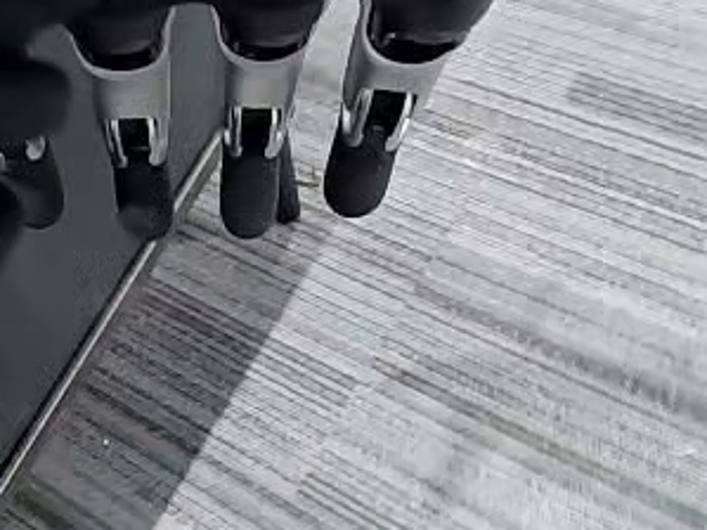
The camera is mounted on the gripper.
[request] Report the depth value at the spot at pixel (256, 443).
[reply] Approximately 23 inches
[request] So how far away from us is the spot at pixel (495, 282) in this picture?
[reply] Approximately 25 inches
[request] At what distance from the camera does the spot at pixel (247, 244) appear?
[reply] Approximately 26 inches
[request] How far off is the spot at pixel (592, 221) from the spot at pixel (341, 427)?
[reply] Approximately 10 inches
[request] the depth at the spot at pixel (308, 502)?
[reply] Approximately 22 inches
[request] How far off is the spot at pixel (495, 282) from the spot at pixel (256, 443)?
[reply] Approximately 9 inches
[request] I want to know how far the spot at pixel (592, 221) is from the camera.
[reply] Approximately 26 inches
